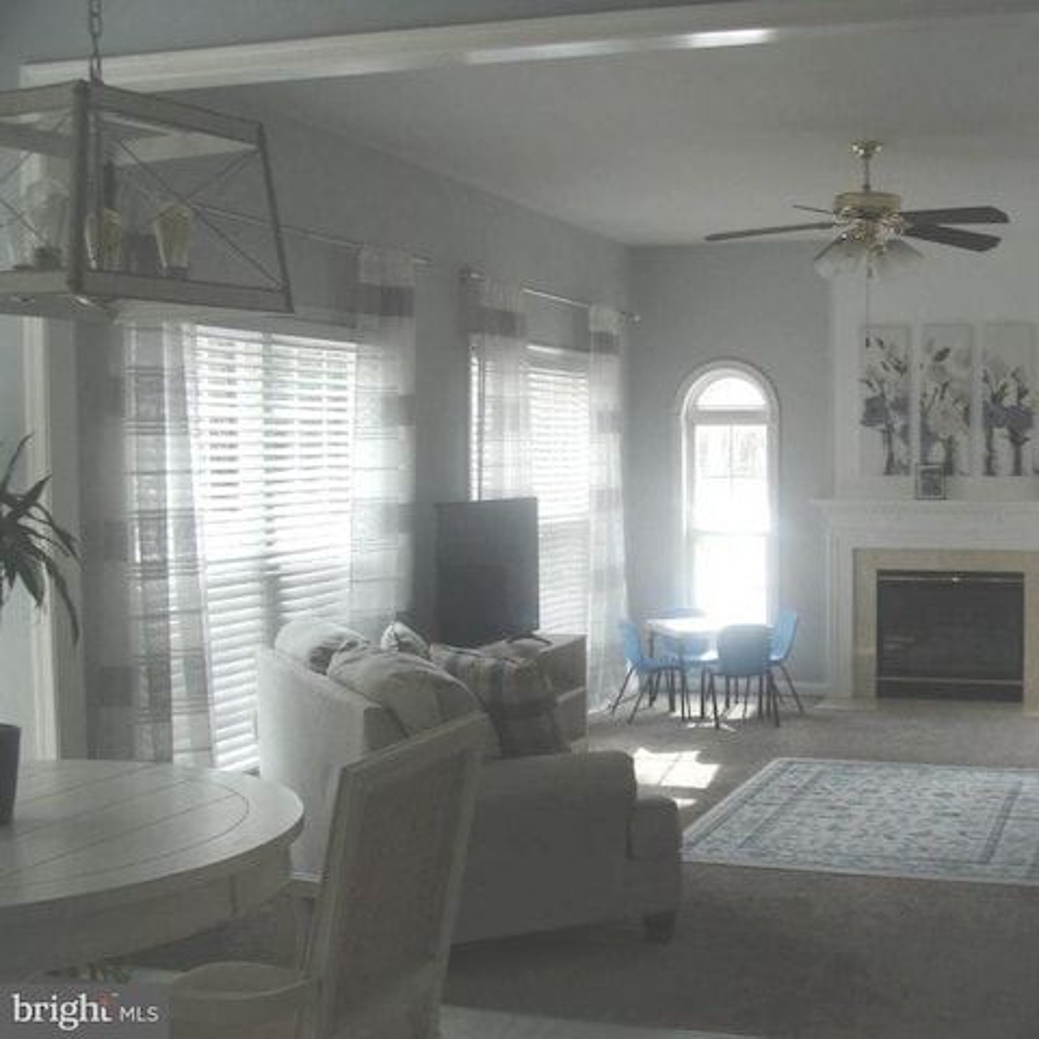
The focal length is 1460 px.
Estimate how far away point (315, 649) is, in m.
5.21
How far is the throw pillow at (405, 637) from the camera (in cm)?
559.0
